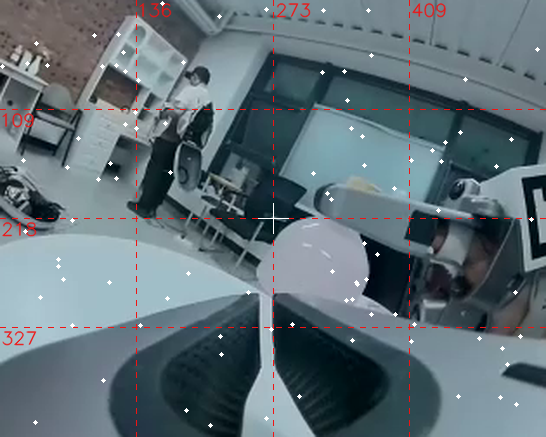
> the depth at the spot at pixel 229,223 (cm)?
215
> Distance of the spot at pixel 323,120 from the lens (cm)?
300
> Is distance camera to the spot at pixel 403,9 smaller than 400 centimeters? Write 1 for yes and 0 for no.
1
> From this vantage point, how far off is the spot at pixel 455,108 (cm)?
243
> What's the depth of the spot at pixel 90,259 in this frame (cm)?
33
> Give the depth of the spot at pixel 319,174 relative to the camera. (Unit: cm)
300
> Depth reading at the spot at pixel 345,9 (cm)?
218
